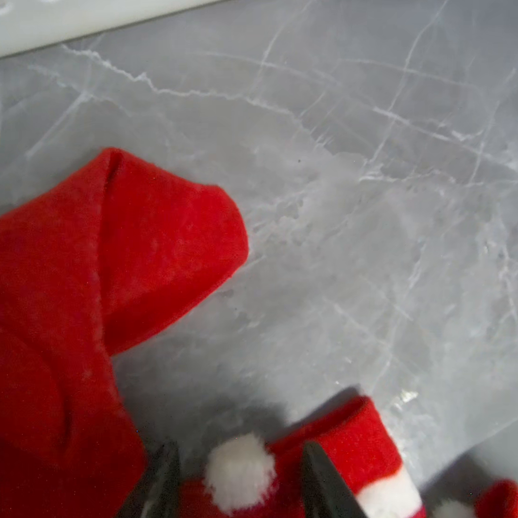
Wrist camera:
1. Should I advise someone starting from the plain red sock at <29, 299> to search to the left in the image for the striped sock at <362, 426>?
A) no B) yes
A)
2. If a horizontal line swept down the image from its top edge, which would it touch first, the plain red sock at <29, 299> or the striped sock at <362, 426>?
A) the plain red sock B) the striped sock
A)
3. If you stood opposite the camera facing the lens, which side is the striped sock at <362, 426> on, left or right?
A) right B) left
B)
